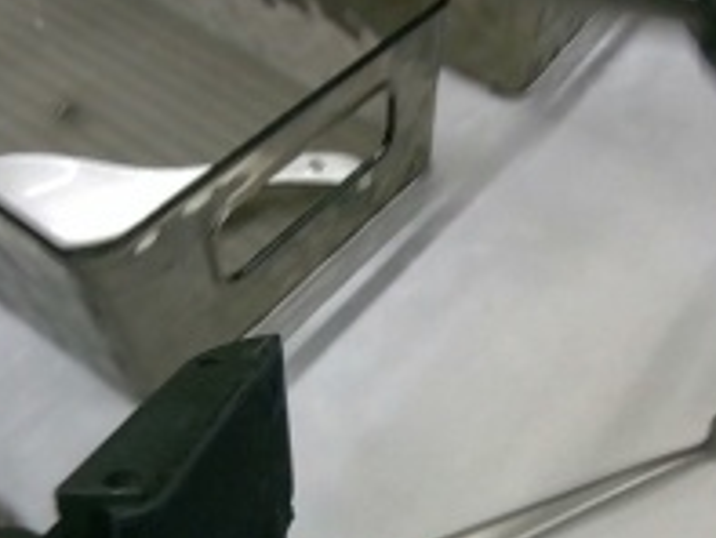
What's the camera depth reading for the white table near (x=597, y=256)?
29.5 centimeters

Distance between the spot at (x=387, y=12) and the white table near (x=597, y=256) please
11.8 centimeters

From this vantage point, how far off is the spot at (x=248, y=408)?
9.0 centimeters

